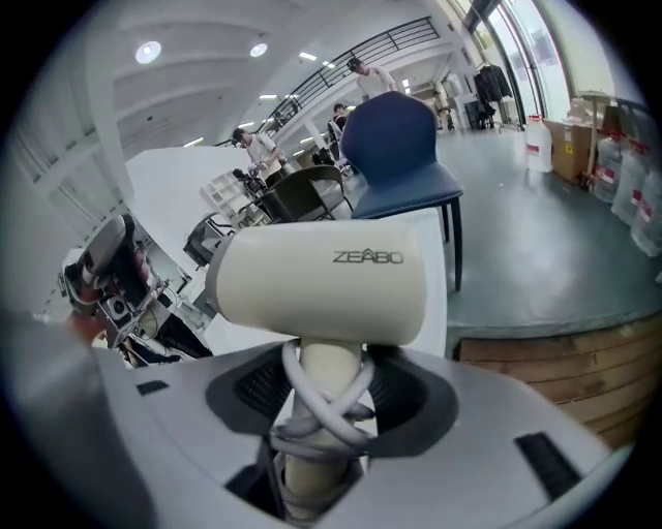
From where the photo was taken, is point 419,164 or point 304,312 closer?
point 304,312

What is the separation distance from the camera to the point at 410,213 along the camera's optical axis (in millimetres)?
281

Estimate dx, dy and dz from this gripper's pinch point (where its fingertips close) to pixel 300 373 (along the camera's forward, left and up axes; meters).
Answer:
(-0.044, 0.008, 0.004)

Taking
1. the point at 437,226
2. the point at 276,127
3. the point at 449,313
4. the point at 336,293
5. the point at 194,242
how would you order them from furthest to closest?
the point at 276,127, the point at 194,242, the point at 449,313, the point at 437,226, the point at 336,293

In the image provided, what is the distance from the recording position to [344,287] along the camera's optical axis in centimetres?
6.2

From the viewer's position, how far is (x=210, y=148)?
2.690 metres

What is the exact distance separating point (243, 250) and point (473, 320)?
74.6cm

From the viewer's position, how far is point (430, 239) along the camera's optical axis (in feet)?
0.710

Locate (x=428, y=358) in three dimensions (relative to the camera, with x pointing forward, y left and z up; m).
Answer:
(0.058, -0.043, -0.042)

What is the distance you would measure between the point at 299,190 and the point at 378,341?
0.926 metres

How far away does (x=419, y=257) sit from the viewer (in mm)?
60

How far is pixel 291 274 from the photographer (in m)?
0.066

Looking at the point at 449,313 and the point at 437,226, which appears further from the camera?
the point at 449,313

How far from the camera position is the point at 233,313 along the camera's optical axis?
7.7cm

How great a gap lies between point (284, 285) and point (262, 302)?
16 mm

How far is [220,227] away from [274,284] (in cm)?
290.1

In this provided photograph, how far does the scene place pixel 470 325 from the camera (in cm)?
46.6

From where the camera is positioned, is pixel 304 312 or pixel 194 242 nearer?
pixel 304 312

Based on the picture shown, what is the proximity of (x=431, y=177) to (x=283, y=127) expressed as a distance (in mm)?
6300

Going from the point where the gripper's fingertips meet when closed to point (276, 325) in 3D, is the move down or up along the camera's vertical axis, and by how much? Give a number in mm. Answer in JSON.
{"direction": "up", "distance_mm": 23}

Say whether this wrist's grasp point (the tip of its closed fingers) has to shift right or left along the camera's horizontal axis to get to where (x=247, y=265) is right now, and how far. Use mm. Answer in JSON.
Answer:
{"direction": "left", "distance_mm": 36}

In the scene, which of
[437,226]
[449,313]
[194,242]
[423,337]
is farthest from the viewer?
[194,242]

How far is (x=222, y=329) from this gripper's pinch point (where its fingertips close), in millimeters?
444

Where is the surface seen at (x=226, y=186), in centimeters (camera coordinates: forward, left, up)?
(305.4, 256.1, 191.0)

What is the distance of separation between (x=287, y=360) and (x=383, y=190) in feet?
2.143

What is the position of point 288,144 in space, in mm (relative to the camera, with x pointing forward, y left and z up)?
(4715, 1649, 4466)

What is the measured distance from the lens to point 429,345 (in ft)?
0.413
